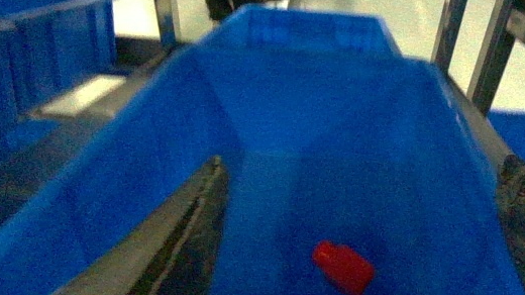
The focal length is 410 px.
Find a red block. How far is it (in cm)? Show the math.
Pixel: (345, 268)
Edge pixels: (316, 246), (366, 285)
Apparent span = √((366 − 316)² + (285 − 246)²) = 63 px
Physical span ≈ 6.4 cm
Depth = focal length × physical span ÷ apparent span = 410 × 6.4 ÷ 63 = 41.7 cm
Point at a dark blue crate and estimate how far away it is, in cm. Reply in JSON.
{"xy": [65, 42], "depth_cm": 77.3}
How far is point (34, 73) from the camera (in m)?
0.71
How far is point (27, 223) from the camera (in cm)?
24.5
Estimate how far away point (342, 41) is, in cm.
103.7
